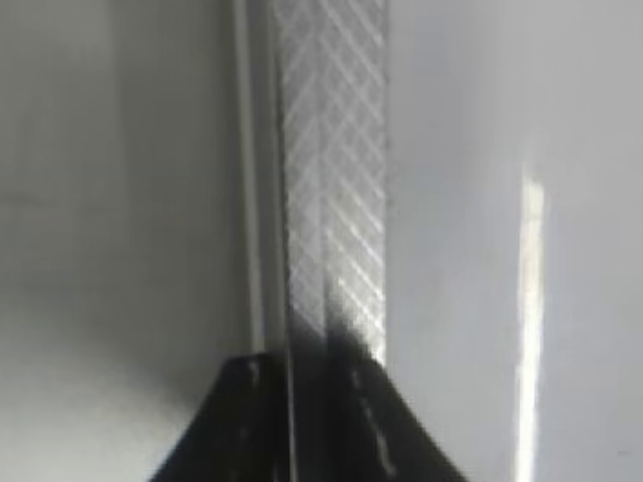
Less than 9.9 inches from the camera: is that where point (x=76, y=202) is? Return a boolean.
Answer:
True
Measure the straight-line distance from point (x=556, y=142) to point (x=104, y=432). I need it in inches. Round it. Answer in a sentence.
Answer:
My estimate is 3 inches.
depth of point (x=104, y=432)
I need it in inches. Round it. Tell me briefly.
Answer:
5 inches from the camera.
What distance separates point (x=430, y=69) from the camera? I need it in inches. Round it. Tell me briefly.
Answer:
About 5 inches.
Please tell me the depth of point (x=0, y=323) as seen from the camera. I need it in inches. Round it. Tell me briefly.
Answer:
Estimated at 5 inches.
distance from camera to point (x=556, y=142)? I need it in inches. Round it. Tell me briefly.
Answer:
Looks like 5 inches.
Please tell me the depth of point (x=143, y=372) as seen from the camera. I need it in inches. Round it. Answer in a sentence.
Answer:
That's 5 inches.
